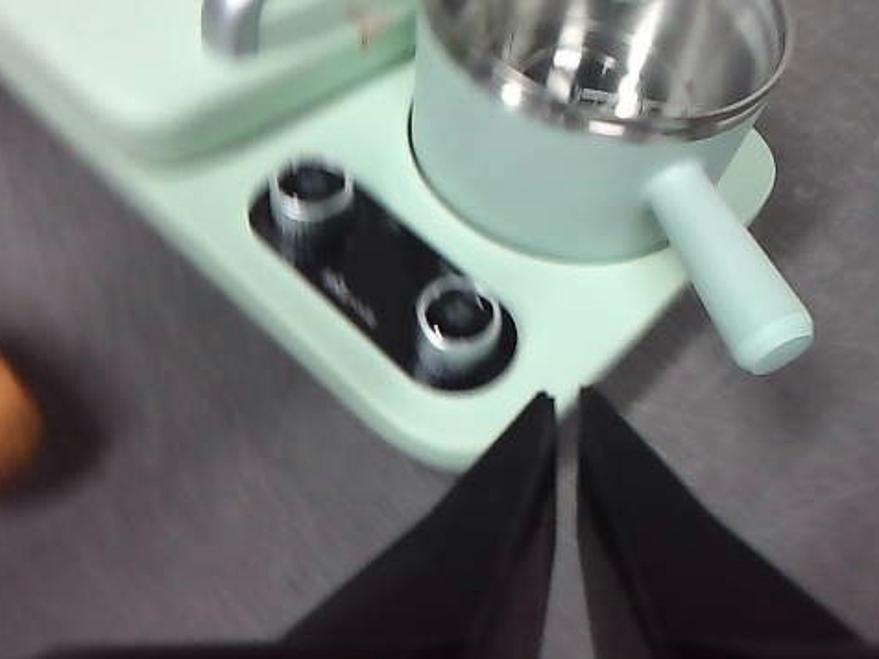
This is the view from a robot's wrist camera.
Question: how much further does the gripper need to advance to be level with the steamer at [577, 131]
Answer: Approximately 19.6 cm

